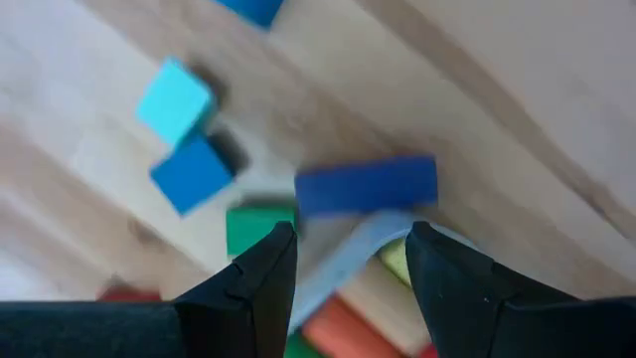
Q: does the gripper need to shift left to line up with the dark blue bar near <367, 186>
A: no
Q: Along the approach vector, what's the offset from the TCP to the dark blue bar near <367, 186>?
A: 61 millimetres
